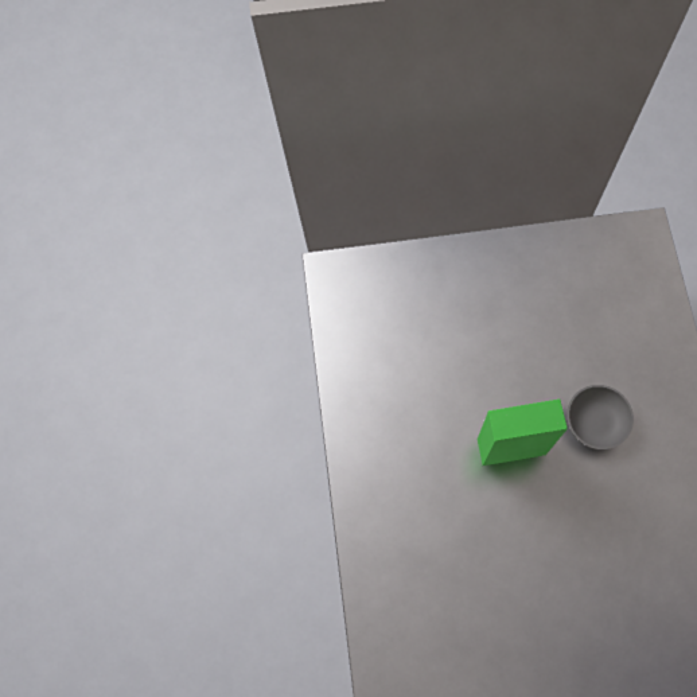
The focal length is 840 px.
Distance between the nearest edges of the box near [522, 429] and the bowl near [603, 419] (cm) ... 3 cm
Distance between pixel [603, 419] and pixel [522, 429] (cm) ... 21 cm
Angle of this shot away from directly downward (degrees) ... 19°
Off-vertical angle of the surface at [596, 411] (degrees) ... 89°
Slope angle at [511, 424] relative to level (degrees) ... 0°
